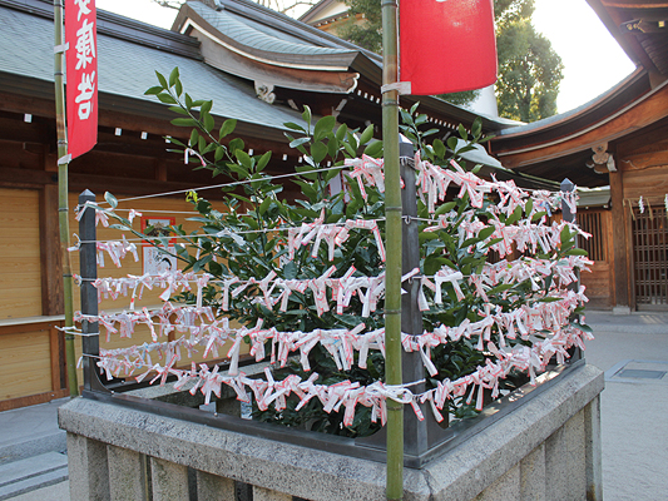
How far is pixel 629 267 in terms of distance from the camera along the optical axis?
9.63 m

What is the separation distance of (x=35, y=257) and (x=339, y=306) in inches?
179

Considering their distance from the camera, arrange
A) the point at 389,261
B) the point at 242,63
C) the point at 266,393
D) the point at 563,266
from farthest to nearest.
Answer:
the point at 242,63
the point at 563,266
the point at 266,393
the point at 389,261

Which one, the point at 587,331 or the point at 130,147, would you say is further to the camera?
the point at 130,147

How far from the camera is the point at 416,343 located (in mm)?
1287

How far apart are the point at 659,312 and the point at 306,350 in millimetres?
10216

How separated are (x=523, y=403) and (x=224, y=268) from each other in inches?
48.1

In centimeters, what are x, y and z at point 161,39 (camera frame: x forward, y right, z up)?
(766, -256, 312)

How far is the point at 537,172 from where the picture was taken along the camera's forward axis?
36.9ft

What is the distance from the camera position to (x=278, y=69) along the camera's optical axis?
23.6ft

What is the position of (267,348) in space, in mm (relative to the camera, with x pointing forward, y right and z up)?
(1959, -251, -372)

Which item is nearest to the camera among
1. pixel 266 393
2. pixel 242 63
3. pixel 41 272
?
pixel 266 393

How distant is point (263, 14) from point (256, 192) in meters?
9.60

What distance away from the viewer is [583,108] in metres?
8.79

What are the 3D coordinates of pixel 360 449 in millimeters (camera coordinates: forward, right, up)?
(1406, 71, -538)

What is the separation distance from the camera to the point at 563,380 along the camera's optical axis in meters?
2.23

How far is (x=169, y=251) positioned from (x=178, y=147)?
3.55 meters

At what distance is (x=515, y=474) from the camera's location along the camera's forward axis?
1664 mm

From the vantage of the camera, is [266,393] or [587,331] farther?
[587,331]

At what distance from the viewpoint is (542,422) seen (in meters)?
1.80

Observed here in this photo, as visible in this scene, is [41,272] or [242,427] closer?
[242,427]

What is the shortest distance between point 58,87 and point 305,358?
2.01 meters

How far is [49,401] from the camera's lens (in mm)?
4786
